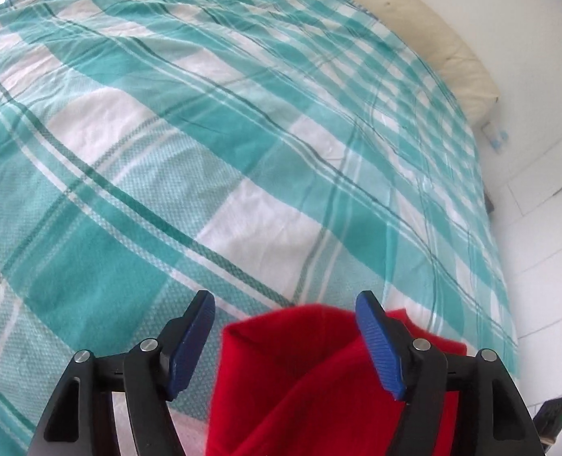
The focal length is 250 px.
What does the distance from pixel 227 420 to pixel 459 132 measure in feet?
4.20

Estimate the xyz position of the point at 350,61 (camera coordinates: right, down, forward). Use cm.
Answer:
(21.8, -52.7, 64.1)

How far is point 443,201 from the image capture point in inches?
17.07

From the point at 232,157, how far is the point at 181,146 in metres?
0.04

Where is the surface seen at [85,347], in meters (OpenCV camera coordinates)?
(-0.103, 0.062, 0.089)

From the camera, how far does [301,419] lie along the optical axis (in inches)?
4.43

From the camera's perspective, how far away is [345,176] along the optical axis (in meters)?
0.27

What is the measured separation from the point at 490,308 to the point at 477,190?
607 millimetres

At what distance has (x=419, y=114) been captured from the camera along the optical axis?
73.8cm

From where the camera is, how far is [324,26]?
694 millimetres

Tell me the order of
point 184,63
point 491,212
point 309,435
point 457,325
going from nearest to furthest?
point 309,435 → point 184,63 → point 457,325 → point 491,212

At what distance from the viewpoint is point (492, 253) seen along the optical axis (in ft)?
1.68

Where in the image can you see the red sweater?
(308, 397)

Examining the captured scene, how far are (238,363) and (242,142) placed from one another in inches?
6.75

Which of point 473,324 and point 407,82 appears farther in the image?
point 407,82

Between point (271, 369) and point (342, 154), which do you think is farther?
point (342, 154)

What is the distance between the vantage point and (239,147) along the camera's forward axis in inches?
7.96

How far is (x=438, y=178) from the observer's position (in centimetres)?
49.4
